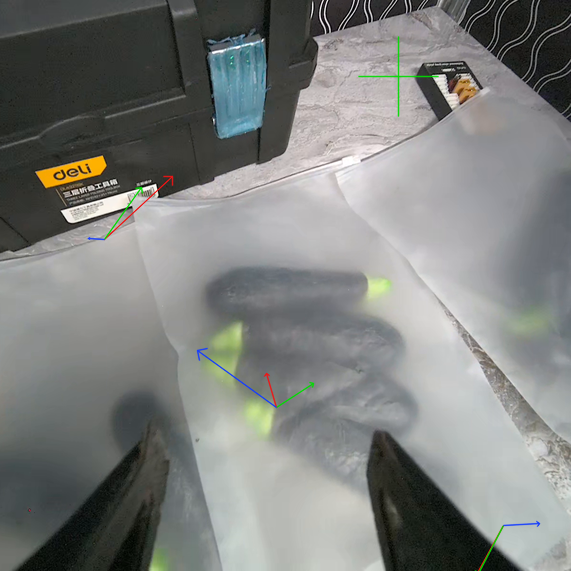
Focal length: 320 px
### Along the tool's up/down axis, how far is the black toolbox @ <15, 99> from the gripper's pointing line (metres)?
0.087 up

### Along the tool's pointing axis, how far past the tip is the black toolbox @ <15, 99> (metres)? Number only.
0.157

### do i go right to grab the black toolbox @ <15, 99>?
Nope

